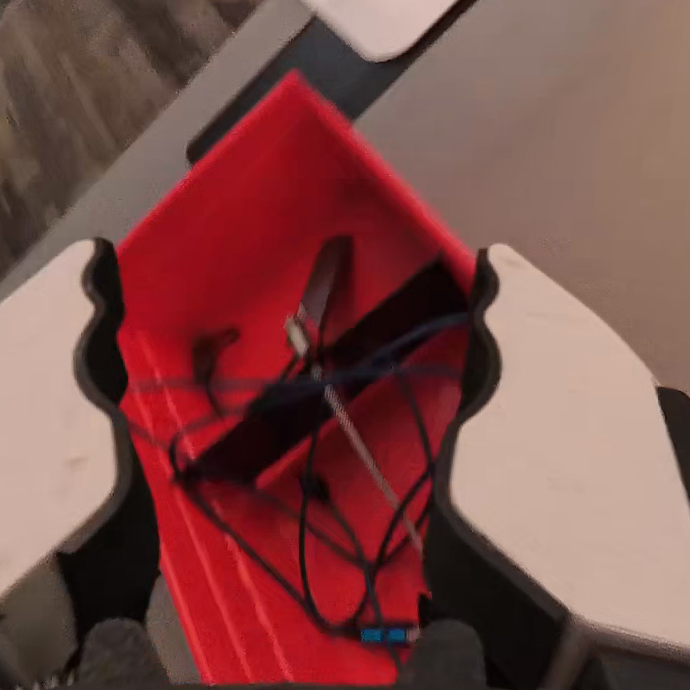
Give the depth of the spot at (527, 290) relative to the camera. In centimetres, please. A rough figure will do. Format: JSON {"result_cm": 11}
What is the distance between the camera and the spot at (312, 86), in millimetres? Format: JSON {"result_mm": 495}
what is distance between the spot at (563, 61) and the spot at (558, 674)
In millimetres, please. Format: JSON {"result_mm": 410}
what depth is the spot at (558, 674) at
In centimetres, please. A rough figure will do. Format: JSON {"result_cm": 7}
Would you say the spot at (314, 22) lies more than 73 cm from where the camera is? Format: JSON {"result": false}
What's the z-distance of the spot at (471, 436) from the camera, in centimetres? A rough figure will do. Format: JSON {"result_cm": 8}
